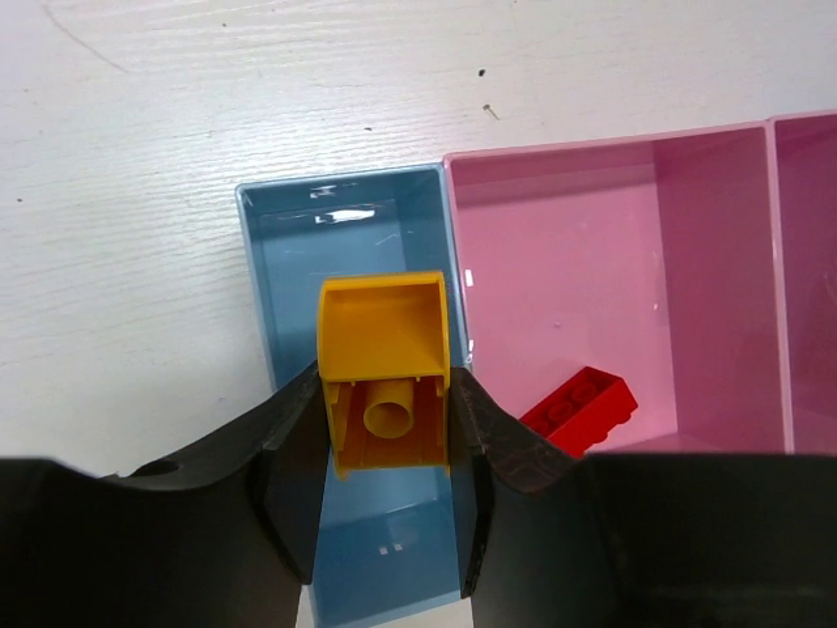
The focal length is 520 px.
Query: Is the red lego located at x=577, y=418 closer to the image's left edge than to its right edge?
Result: No.
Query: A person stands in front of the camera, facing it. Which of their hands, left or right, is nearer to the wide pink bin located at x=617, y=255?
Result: Left.
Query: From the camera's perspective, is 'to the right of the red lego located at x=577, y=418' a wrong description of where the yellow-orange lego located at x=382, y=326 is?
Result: Yes.
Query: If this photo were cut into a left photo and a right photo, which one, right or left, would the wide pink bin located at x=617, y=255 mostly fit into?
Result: Right.
